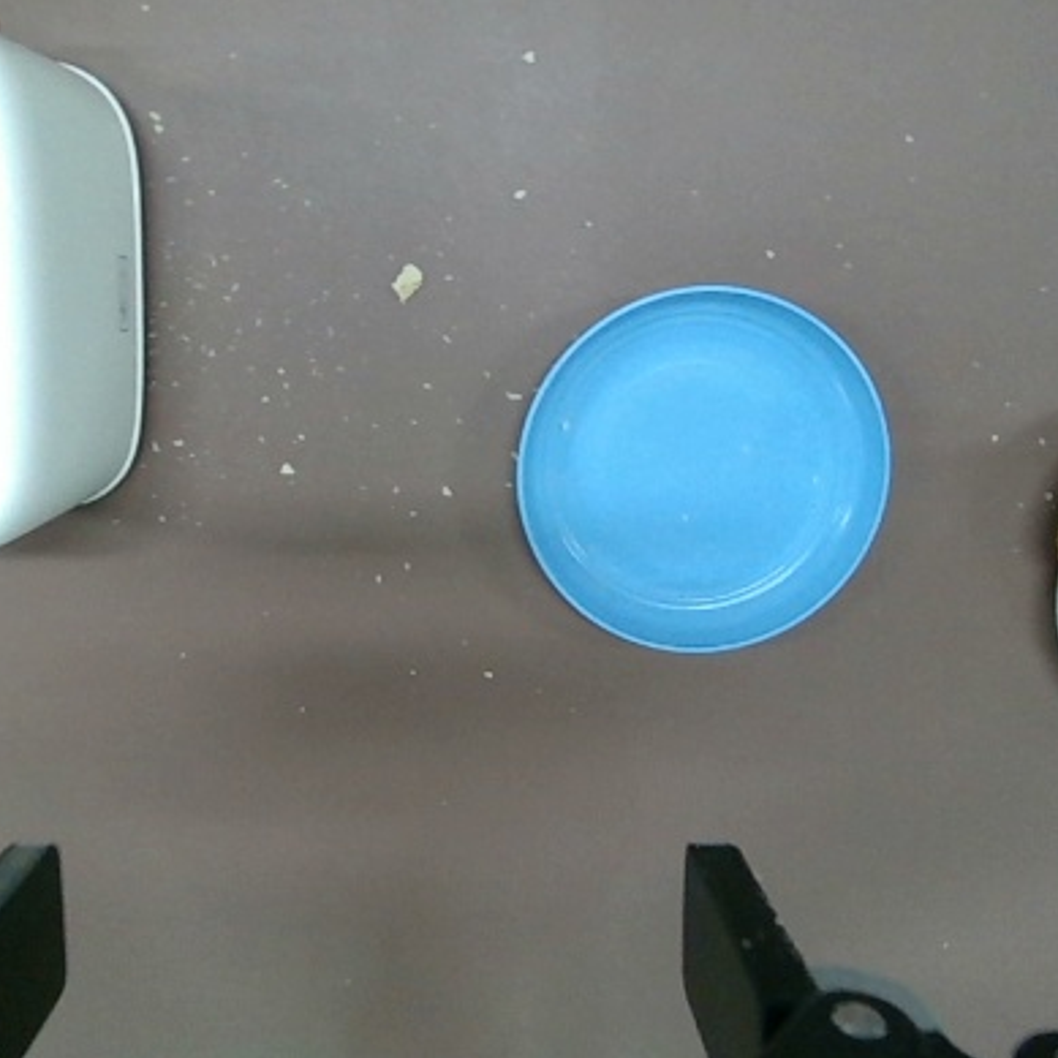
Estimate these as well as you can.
### Does the blue plate @ (703, 444) measure less than 300 millimetres from side to side?
yep

### How far is the blue plate @ (703, 444) from where the picture was taken (mm)?
about 575 millimetres

